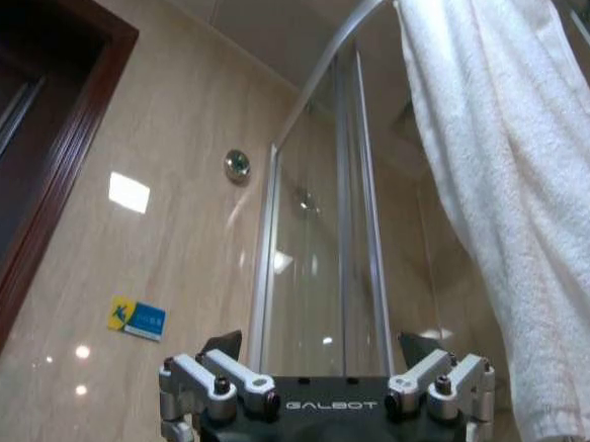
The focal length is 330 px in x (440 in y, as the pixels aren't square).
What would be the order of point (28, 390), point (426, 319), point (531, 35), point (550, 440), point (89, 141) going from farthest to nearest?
1. point (426, 319)
2. point (89, 141)
3. point (28, 390)
4. point (531, 35)
5. point (550, 440)

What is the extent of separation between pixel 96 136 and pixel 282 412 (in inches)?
39.35

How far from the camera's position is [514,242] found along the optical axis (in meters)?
0.346

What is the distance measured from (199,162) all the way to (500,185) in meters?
0.893

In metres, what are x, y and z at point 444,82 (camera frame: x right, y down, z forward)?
(0.255, -0.177, 0.558)

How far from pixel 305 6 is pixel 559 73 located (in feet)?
3.204

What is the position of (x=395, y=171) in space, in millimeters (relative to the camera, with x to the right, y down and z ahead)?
(510, -189, 1673)

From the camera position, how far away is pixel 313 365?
0.693 metres

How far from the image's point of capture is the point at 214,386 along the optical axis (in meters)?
0.127

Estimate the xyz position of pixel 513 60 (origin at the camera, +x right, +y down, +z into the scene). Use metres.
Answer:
(0.338, -0.186, 0.504)

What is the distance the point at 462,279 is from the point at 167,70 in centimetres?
128.9

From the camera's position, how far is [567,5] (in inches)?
32.83

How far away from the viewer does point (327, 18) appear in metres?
1.291

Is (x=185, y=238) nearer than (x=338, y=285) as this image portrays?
No

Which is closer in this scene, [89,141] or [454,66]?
[454,66]

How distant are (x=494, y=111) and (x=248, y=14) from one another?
1.097 metres

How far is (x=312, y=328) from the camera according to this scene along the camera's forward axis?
73.6 cm

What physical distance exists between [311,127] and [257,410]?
975 millimetres

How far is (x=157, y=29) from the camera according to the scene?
120.0cm

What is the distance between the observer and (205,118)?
3.817 ft

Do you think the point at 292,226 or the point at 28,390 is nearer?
the point at 28,390

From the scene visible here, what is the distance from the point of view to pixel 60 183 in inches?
32.51

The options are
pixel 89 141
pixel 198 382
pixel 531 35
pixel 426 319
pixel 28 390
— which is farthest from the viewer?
pixel 426 319
